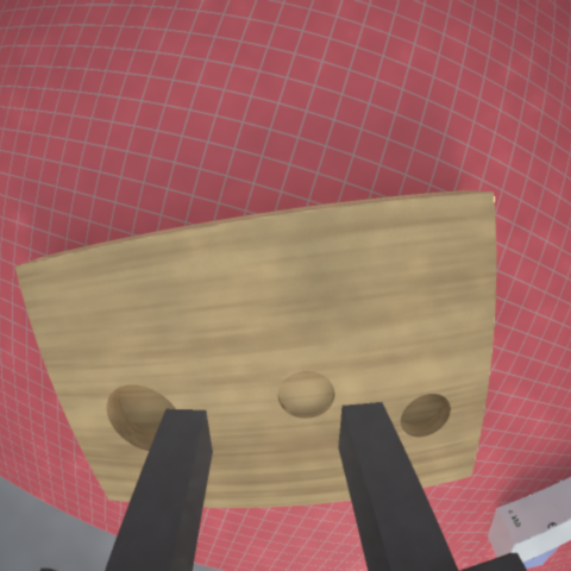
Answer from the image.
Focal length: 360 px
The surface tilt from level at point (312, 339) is 0 degrees.
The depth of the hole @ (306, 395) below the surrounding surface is 0.3 centimetres.
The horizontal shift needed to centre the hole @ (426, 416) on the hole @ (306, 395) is 5.3 centimetres.
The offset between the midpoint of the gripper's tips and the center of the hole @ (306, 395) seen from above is 1.1 centimetres.
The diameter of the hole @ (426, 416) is 2.3 centimetres.
